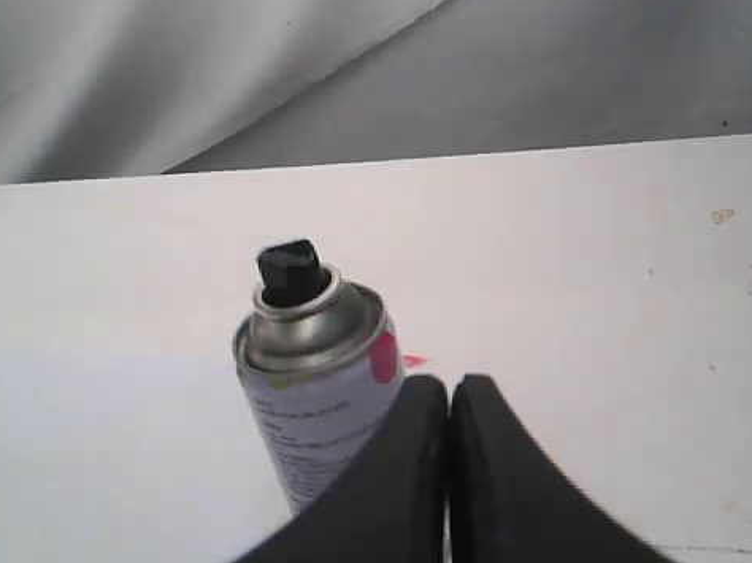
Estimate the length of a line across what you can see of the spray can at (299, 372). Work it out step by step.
Actual size ≈ 5.8 cm
Endpoints: (246, 394), (396, 333)
Apparent size = √((396 − 246)² + (394 − 333)²) = 162 px
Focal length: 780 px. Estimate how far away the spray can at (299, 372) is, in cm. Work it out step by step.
Distance = focal length × actual size ÷ apparent size = 780 × 5.8 ÷ 162 = 27.9 cm
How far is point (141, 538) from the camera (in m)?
0.389
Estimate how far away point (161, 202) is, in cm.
73.6
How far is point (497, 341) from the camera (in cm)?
47.5
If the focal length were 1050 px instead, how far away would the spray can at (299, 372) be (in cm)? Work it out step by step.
Distance = focal length × actual size ÷ apparent size = 1050 × 5.8 ÷ 162 = 37.6 cm
